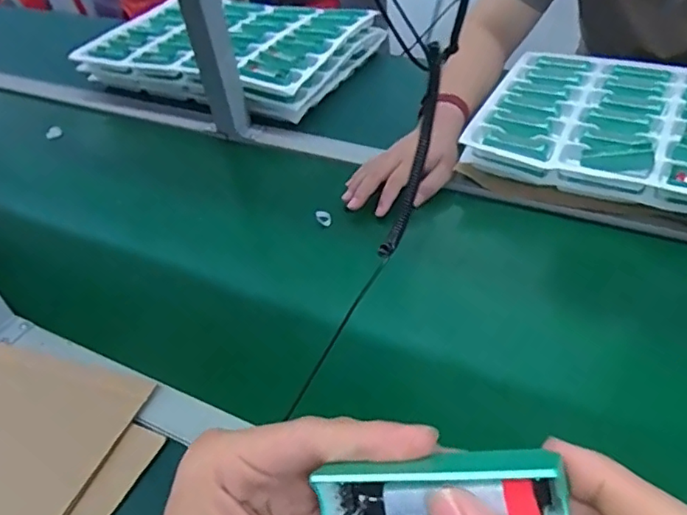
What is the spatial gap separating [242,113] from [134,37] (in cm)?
32.5

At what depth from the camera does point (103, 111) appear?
99.9 cm

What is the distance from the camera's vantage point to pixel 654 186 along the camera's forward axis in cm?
63.3

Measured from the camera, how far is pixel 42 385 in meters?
0.653

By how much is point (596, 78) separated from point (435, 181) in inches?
11.79

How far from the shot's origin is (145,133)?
1117 mm

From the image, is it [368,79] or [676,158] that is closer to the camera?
[676,158]

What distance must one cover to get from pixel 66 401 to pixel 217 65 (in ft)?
1.567

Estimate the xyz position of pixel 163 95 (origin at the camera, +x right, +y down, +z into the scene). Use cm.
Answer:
(-31.1, -28.1, 103.1)

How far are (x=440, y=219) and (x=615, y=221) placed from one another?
232 millimetres

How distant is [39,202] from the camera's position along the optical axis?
112.5cm

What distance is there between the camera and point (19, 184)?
1065mm

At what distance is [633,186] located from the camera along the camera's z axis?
648 millimetres

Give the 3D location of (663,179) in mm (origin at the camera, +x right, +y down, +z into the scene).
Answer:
(358, -87, 628)

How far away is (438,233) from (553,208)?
0.177 meters

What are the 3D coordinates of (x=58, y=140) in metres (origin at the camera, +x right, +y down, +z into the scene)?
(-0.470, -0.193, 0.989)

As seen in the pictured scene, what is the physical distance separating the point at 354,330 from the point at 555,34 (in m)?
0.629

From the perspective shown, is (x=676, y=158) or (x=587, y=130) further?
(x=587, y=130)

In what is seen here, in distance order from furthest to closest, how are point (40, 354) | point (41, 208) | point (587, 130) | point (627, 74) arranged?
point (41, 208)
point (627, 74)
point (587, 130)
point (40, 354)

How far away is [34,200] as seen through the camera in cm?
111.5

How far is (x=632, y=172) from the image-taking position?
64.1 cm

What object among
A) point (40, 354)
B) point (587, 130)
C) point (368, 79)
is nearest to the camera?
point (40, 354)

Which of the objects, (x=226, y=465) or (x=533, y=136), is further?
(x=533, y=136)
